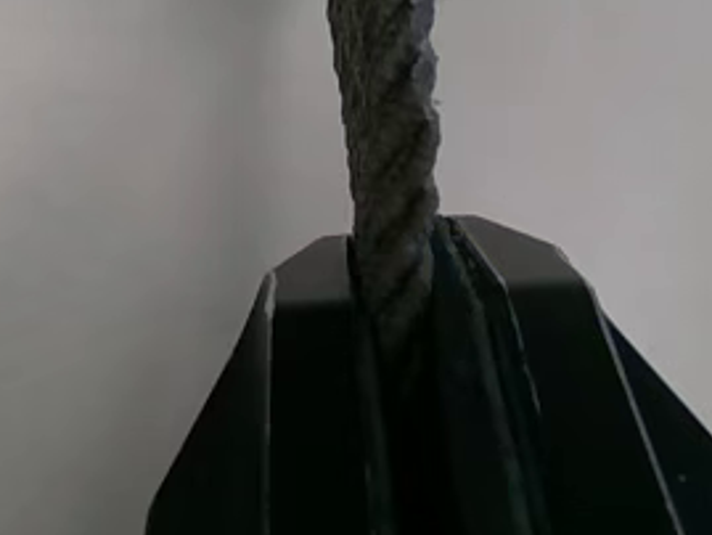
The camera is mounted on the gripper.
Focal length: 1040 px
Q1. Please report the distance between the lens and the spot at pixel <374, 316>.
a: 7 inches
b: 3 inches
c: 4 inches
A1. b: 3 inches

Q2. Looking at this photo, is the spot at pixel <509, 242> or the spot at pixel <146, 70> farther from where the picture was taken?
a: the spot at pixel <146, 70>
b: the spot at pixel <509, 242>
A2. a: the spot at pixel <146, 70>

Q3. How far does the camera sit from the spot at pixel <395, 197>?
a: 3 inches
b: 4 inches
A3. a: 3 inches

